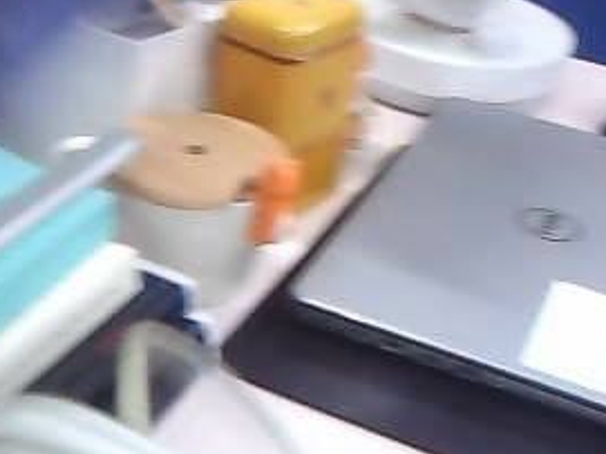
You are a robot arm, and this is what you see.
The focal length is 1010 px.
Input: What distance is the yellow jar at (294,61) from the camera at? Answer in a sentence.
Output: The estimated depth of the yellow jar at (294,61) from the camera is 59.6cm.
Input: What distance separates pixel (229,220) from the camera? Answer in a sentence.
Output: From the look of it, pixel (229,220) is 53.1cm from the camera.
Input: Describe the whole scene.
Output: A closed grey laptop with a round logo lies on a dark mat on a pale desk. Beside it are a light-coloured cup with a round tan lid, a yellow container and a round white object. Blurry teal, white and dark items fill the left side.
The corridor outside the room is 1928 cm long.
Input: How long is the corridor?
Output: The corridor is 1928 cm long.
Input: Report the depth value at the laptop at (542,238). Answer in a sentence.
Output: Relative to the camera, the laptop at (542,238) sits at a depth of 63.4cm.
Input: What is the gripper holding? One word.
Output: Nothing
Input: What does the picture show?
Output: It shows a cluttered desk with a closed grey laptop, a lidded cup and a yellow container.
